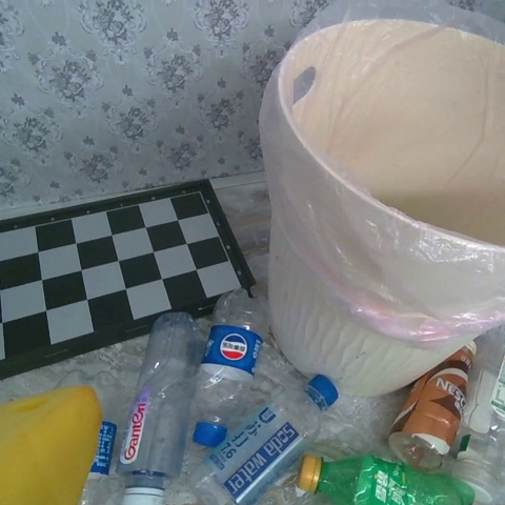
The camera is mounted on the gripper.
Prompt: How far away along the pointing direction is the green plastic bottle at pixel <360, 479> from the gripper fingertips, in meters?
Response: Around 0.173 m.

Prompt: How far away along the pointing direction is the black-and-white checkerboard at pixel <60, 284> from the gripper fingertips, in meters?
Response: Around 0.314 m.

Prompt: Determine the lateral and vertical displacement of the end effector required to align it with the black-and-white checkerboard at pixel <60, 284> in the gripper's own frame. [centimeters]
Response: Left: 26.3 cm; down: 15.0 cm.

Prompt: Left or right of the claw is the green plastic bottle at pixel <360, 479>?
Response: Right.

